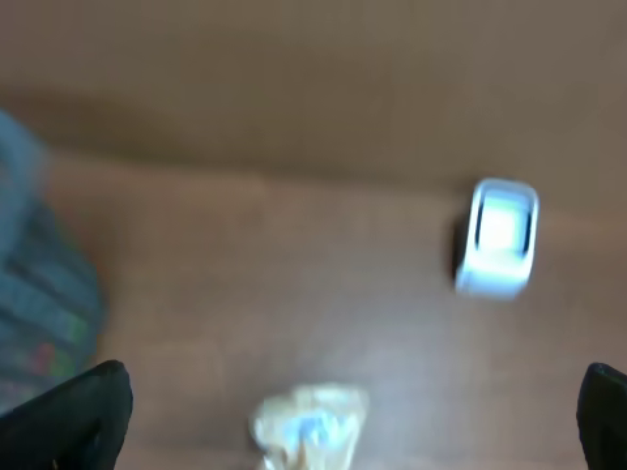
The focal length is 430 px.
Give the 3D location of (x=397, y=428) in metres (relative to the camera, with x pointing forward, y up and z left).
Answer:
(0.497, -0.232, -0.101)

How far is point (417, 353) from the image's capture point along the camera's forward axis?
538mm

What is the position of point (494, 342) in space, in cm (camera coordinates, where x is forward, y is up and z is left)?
(54.4, -14.4, -24.1)

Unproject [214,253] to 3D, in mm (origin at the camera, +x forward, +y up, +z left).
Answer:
(592, -26, 133)

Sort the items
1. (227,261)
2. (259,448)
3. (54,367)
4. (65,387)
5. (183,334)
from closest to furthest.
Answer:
1. (65,387)
2. (54,367)
3. (259,448)
4. (183,334)
5. (227,261)

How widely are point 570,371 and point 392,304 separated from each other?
0.250 meters

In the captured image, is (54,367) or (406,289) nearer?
(54,367)

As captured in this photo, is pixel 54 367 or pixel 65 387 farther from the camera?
pixel 54 367

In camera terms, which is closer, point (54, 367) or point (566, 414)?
point (566, 414)

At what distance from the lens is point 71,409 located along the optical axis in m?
0.079

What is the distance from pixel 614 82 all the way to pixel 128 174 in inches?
25.29

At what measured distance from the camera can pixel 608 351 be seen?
542 millimetres

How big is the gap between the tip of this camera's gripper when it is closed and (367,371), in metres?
0.457

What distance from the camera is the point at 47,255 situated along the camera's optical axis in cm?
38.4

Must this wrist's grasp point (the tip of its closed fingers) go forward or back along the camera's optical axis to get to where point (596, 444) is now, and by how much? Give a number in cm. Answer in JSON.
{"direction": "back", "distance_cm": 1.7}

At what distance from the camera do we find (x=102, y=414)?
0.288ft

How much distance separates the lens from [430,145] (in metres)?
0.567

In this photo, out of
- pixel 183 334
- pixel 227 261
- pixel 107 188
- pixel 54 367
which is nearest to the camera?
pixel 54 367

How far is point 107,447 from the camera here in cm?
9.0

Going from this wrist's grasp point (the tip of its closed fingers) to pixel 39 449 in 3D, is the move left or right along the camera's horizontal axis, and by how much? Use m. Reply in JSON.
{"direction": "left", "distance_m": 0.051}

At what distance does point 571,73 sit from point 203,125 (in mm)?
454

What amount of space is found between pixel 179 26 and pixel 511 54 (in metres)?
0.347

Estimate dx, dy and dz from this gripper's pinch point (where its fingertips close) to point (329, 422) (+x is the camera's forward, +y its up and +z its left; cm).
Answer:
(37.3, -17.3, -1.2)

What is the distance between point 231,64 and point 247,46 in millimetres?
34

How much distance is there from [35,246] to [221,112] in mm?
278

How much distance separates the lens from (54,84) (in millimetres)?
552

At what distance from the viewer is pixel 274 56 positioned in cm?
47.0
